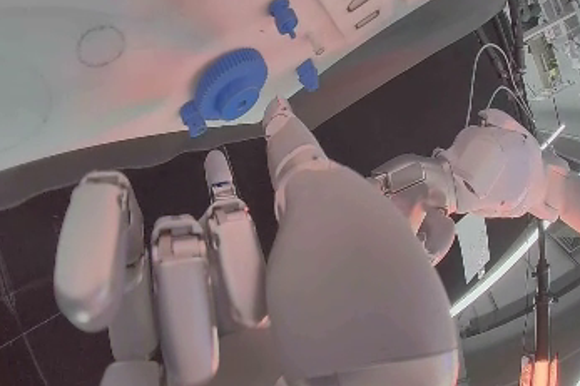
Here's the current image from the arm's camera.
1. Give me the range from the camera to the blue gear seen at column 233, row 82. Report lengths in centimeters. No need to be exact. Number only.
15
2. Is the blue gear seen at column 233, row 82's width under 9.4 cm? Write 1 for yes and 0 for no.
1
